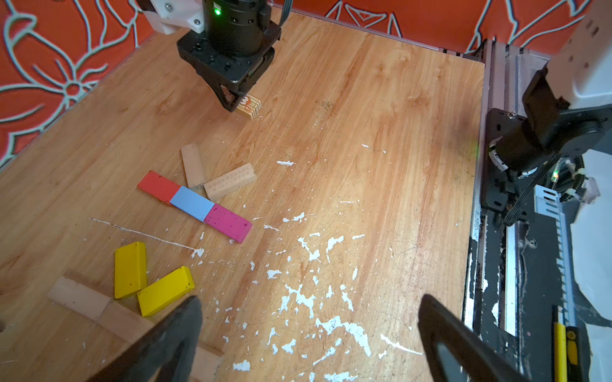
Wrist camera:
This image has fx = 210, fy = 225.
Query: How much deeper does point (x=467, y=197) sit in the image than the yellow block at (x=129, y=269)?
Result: 6.1cm
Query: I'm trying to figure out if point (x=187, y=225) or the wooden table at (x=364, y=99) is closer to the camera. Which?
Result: point (x=187, y=225)
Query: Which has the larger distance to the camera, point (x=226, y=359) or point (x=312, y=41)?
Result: point (x=312, y=41)
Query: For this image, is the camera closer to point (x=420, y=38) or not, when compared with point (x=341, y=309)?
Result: no
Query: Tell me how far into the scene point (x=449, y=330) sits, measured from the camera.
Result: 7.4cm
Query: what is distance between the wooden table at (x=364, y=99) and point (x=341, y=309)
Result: 34.3cm
